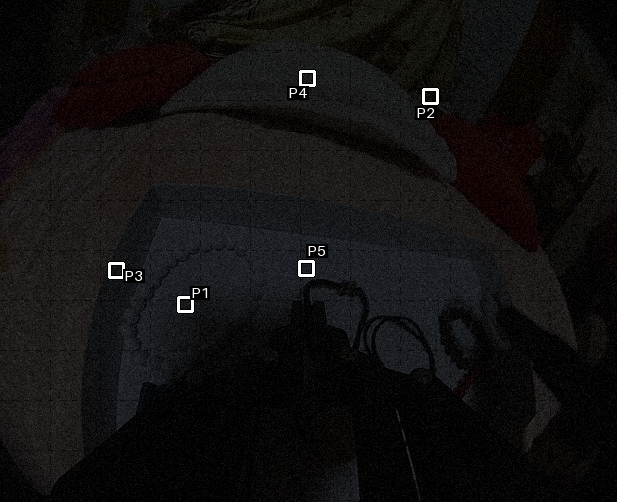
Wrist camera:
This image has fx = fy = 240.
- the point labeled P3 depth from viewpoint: 0.103 m
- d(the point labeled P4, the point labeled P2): 0.775 m
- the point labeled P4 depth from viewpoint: 0.240 m
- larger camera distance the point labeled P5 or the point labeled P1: The point labeled P5
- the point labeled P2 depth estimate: 0.693 m
